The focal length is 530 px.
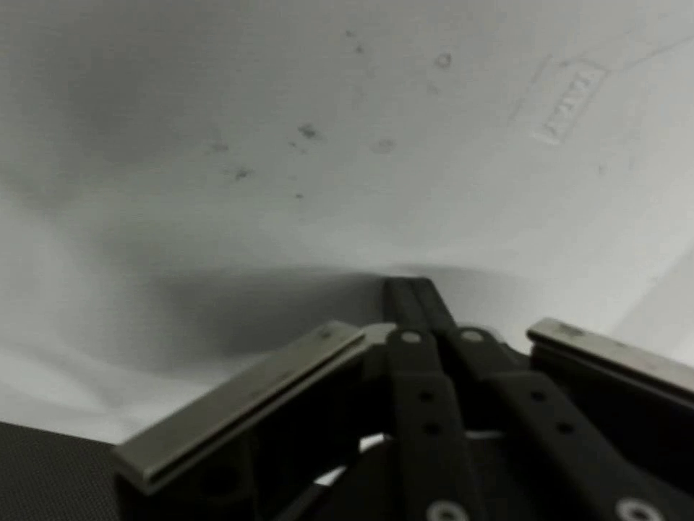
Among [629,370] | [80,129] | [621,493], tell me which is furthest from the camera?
[80,129]

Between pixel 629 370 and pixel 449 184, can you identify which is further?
pixel 449 184

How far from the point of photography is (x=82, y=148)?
153 mm

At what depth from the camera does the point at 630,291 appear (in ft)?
0.608

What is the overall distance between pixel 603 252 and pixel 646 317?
0.110 ft

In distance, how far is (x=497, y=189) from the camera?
6.49 inches

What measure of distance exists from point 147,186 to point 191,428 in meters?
0.090

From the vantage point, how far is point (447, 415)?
98 millimetres

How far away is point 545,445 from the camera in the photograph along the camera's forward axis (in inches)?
3.63

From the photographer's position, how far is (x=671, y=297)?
0.187 meters

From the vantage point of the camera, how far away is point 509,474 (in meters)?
0.089

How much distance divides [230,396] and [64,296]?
106 millimetres

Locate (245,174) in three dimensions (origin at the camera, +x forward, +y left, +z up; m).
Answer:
(0.158, 0.031, 0.026)

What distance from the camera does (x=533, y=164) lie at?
0.161 m

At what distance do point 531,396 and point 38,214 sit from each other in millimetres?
151

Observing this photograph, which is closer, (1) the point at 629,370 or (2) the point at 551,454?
(2) the point at 551,454

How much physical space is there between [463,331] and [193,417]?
0.237 ft

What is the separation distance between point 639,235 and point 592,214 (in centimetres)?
1.8

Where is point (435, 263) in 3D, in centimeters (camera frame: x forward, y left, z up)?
(17.7, -2.9, -0.1)

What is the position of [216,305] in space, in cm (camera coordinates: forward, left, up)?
(18.3, 4.6, -1.6)

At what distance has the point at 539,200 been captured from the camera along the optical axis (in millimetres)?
167

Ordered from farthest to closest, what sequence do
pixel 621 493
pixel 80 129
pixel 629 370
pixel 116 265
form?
pixel 116 265 > pixel 80 129 > pixel 629 370 > pixel 621 493
